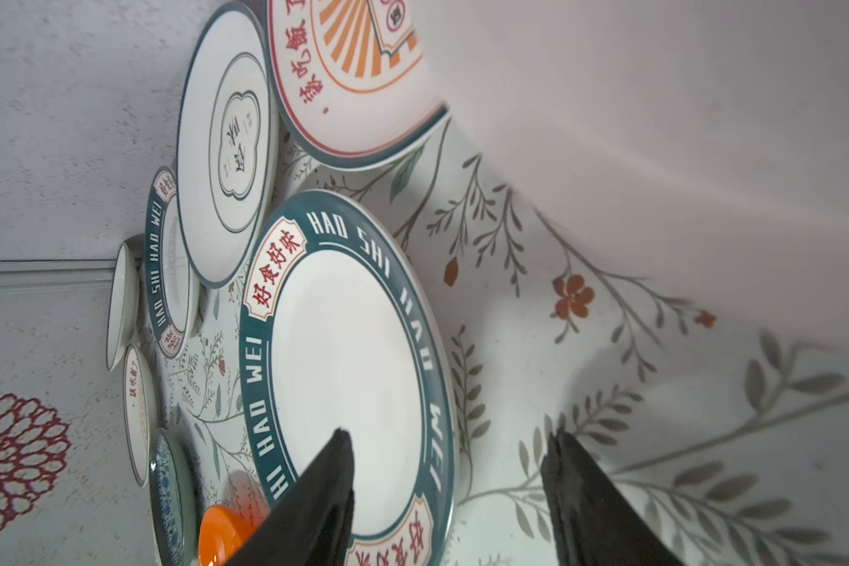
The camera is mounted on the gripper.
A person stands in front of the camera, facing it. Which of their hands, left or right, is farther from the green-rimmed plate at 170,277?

Left

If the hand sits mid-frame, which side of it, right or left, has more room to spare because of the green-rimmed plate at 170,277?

Right

